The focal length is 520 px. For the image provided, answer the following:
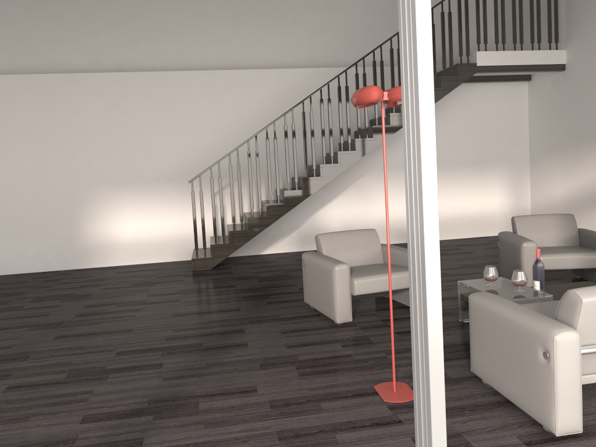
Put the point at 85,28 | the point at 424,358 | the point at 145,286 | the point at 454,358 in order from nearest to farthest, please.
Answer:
the point at 424,358, the point at 454,358, the point at 145,286, the point at 85,28

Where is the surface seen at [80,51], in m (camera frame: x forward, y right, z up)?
(8.78, -3.70, 2.59)

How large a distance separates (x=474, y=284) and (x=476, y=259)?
3008 millimetres

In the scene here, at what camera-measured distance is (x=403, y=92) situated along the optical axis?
6.11 feet

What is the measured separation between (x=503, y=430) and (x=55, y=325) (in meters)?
4.07

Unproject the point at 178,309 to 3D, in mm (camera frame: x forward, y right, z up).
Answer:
(5243, -1210, -1081)

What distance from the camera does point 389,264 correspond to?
9.88ft

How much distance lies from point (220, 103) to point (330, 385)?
5.88 metres

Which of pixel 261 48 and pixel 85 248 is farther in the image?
pixel 261 48

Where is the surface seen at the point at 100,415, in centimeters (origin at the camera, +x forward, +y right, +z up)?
(299, -114, -123)

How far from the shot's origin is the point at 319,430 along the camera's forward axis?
2.68 metres

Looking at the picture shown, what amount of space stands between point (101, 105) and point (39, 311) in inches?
143

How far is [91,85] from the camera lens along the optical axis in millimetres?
7898

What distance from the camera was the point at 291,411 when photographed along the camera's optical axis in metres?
2.90

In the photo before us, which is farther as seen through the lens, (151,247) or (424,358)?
(151,247)

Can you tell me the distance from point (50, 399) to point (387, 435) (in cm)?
211

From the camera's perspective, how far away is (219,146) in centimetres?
827

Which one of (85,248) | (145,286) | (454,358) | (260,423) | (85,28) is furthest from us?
(85,28)

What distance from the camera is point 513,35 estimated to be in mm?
7944

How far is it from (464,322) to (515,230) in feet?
5.99

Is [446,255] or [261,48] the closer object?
[446,255]

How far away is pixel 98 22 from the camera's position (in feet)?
28.9

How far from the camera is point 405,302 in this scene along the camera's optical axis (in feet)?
15.9
